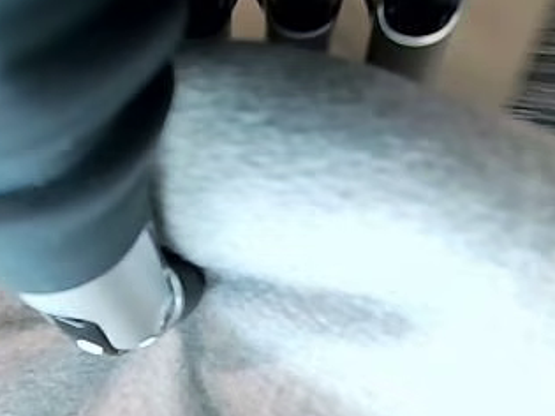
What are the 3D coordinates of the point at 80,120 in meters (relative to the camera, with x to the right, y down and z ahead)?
(-0.022, -0.010, 0.061)

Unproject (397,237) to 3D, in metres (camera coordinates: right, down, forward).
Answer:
(0.021, 0.005, 0.102)

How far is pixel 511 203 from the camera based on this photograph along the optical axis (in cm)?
10.2

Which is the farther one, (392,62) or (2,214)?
(392,62)

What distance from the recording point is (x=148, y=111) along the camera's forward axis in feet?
0.251

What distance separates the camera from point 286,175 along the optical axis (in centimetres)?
10.1

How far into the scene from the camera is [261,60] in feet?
0.351

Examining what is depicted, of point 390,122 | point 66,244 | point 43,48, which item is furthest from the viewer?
point 390,122

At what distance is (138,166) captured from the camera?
0.077 meters

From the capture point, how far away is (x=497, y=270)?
105 millimetres

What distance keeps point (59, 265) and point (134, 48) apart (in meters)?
0.033

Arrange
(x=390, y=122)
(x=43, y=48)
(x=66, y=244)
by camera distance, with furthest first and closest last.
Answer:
(x=390, y=122)
(x=66, y=244)
(x=43, y=48)

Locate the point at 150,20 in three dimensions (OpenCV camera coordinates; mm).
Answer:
(-15, -23, 68)

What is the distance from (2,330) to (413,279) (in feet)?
0.274

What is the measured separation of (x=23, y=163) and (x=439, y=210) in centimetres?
7.0

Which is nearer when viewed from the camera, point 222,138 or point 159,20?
point 159,20

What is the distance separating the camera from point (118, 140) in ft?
0.230

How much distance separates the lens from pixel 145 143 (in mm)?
76

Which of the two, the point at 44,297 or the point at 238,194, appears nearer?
the point at 44,297

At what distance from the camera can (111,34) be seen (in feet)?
0.201

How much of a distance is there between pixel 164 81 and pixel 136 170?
0.045ft

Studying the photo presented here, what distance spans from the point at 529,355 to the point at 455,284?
1.9cm
